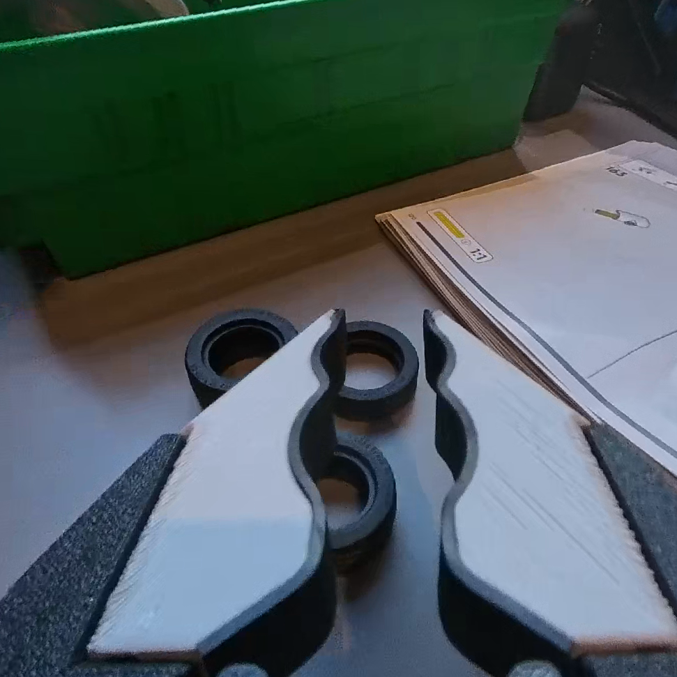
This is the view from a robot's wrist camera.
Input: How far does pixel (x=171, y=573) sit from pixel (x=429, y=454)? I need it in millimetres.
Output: 145 millimeters
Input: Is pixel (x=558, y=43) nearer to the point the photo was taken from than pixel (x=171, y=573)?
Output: No
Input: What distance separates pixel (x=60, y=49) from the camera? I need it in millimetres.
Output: 206 millimeters
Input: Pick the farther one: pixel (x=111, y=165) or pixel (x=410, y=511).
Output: Pixel (x=111, y=165)
